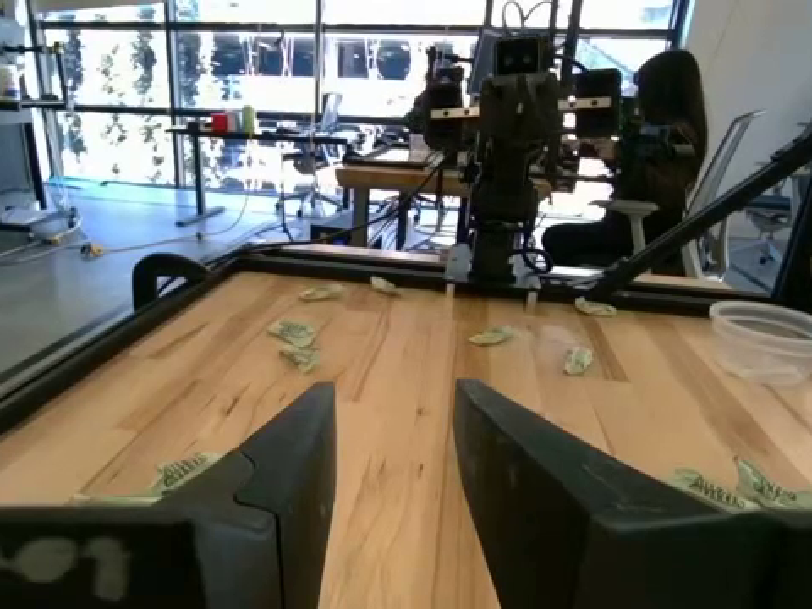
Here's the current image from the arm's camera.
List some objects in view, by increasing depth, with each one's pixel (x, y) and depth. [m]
crumpled green banknote: [305, 359], 0.536 m
crumpled green banknote: [579, 359], 0.566 m
crumpled green banknote: [301, 335], 0.582 m
crumpled green banknote: [496, 335], 0.614 m
crumpled green banknote: [589, 308], 0.705 m
crumpled green banknote: [327, 291], 0.724 m
office chair: [308, 159], 4.264 m

